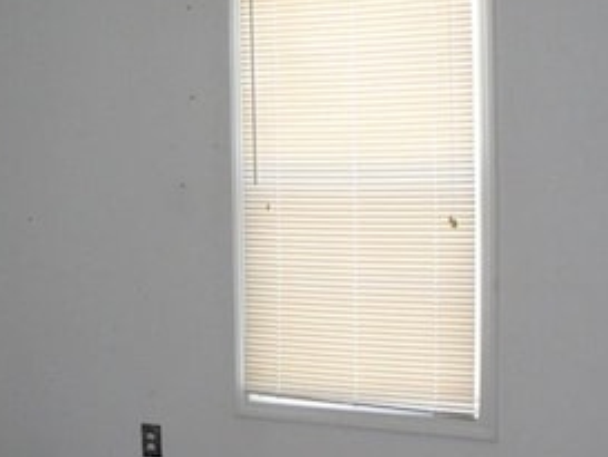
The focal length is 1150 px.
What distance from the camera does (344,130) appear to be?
3.99m

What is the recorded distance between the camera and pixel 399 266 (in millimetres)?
3953

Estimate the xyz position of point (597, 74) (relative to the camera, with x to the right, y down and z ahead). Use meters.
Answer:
(0.91, -0.48, 3.68)

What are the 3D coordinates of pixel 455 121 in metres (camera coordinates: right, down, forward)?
(0.50, -0.35, 3.86)

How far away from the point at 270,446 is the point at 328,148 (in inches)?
42.9

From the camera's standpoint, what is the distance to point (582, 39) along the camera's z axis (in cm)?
370

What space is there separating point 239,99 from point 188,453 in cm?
133

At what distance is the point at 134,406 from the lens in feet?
14.3

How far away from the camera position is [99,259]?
438cm

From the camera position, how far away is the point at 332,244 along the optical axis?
4.04m

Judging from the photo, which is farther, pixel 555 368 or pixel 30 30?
pixel 30 30

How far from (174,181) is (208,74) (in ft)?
1.36

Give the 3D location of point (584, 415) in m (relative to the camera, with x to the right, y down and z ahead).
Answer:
(0.88, 0.59, 3.76)

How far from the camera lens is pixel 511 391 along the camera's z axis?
3.83 m

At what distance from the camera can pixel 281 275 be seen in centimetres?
413

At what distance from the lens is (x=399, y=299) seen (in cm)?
396

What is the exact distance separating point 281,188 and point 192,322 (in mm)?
605

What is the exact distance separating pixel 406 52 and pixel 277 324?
1.06 m

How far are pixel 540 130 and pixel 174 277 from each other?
4.64 feet
